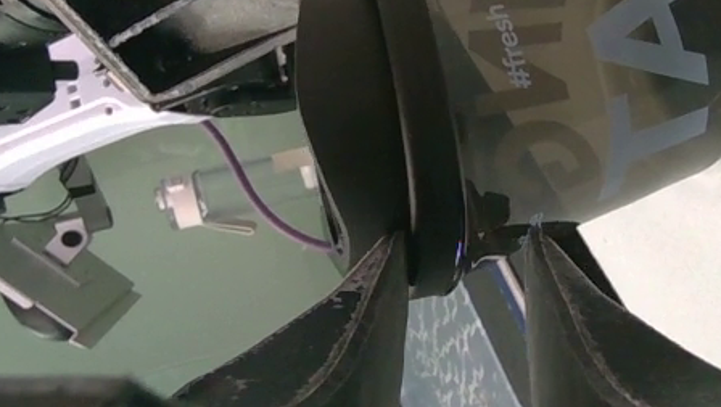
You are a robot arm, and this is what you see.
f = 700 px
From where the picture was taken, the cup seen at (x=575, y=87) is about 14.4 cm away.
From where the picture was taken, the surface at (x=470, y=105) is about 13.8 cm away.
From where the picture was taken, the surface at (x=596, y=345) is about 8.3 cm away.
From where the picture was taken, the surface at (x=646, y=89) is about 15.0 cm away.
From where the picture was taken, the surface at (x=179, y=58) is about 23.6 cm away.
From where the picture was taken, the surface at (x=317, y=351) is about 8.7 cm away.
